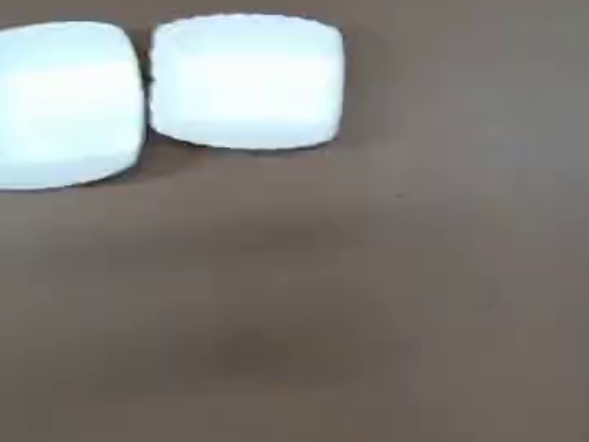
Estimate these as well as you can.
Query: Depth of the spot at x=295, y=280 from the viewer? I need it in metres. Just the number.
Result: 0.482
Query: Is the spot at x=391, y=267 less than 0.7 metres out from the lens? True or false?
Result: True.
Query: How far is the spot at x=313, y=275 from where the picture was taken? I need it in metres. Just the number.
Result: 0.479
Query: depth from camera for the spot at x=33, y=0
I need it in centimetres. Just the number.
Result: 49.9
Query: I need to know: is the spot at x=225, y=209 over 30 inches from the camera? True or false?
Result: False.
